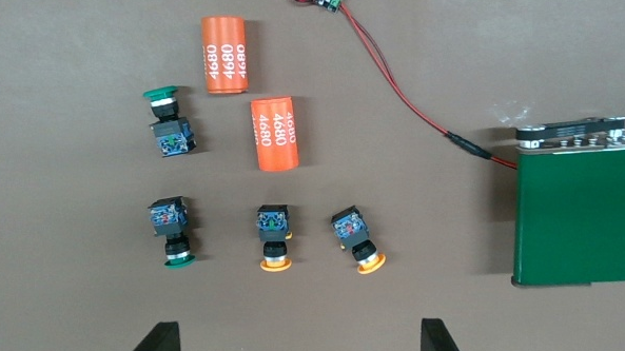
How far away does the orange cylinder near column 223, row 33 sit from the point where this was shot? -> 0.428 metres
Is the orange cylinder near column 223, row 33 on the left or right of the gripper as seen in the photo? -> left
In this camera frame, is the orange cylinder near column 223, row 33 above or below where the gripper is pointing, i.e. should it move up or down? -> up
